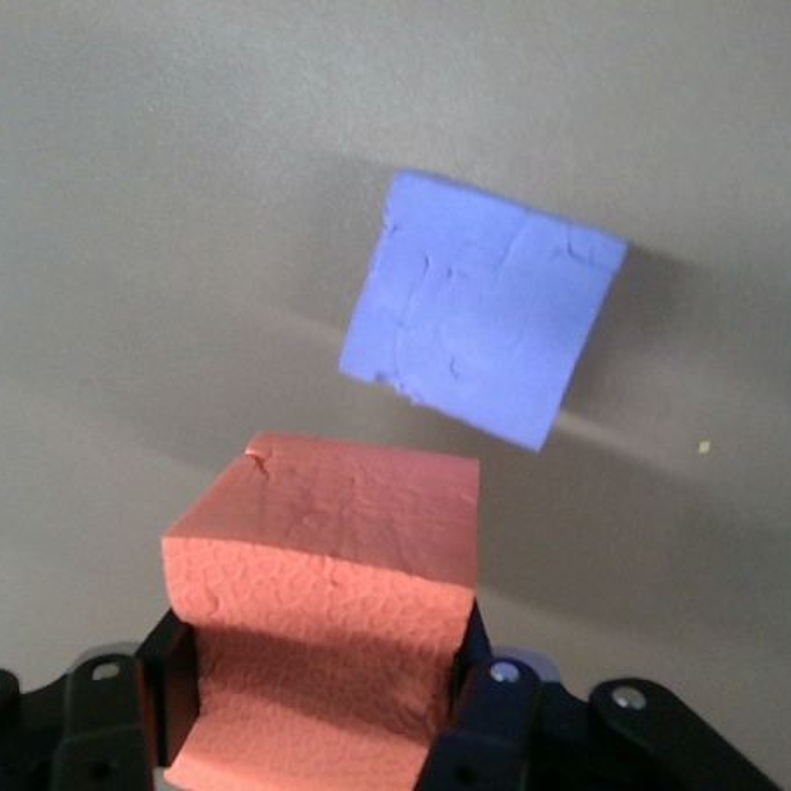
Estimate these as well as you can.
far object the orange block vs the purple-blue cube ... the purple-blue cube
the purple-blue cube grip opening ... 59 millimetres
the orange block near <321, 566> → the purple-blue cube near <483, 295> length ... 84 millimetres
